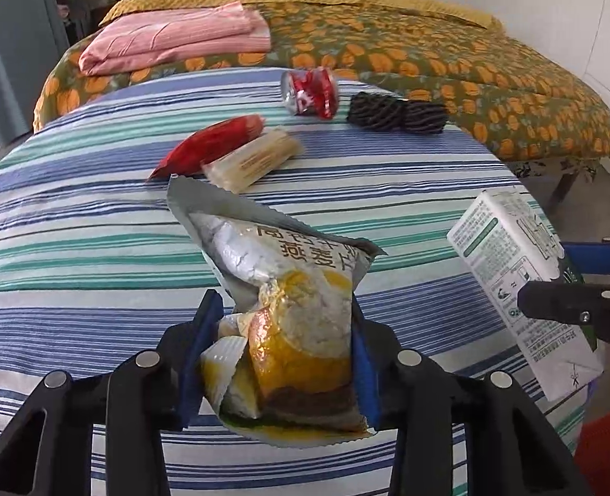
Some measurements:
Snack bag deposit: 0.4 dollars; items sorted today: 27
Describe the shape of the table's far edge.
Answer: Curved
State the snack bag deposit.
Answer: The snack bag deposit is 0.4 dollars.
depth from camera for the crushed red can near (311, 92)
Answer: approximately 12.2 in
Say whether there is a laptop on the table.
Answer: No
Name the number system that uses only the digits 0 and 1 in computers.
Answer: Binary
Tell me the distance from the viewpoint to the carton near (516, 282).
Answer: approximately 5.4 in
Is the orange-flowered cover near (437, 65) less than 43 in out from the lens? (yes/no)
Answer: yes
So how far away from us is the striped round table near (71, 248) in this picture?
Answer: approximately 8.1 in
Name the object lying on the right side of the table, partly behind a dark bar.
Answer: A white carton
